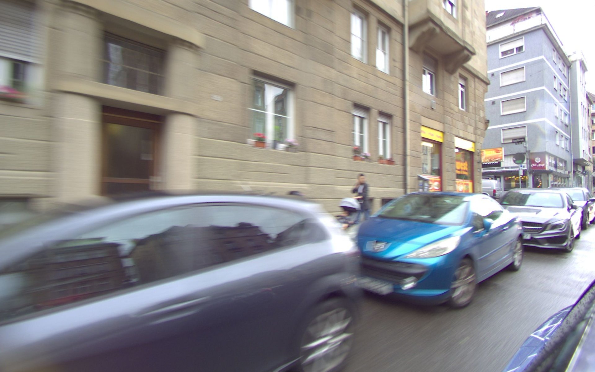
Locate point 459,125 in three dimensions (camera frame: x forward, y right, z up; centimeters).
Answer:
(1506, 810, 267)

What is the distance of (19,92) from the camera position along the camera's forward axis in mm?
4651

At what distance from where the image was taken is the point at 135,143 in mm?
5927

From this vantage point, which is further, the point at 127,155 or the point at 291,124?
the point at 291,124

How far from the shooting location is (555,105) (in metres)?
29.8

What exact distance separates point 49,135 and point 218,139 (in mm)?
2887

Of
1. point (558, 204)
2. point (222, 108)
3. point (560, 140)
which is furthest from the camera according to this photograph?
point (560, 140)

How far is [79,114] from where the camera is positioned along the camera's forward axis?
196 inches

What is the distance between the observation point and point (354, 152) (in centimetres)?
999

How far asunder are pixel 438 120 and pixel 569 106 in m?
32.6

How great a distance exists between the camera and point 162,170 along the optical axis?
6168 mm

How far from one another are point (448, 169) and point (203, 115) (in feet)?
38.6

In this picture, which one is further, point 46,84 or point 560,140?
point 560,140

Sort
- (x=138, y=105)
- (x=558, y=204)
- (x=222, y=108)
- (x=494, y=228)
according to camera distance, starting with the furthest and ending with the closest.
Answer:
(x=558, y=204)
(x=222, y=108)
(x=138, y=105)
(x=494, y=228)

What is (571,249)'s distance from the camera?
699cm

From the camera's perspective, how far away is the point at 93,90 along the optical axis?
5.08 meters

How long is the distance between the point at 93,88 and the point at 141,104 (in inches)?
30.4

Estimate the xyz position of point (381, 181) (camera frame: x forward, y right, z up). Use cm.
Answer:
(1073, 307, 5)

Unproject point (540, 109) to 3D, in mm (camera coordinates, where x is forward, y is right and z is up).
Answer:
(28189, 22626, 6447)

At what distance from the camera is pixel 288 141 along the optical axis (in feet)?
26.6

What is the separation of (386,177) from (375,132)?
5.33 ft

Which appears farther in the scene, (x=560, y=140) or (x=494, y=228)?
(x=560, y=140)

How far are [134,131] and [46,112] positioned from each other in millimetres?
1397
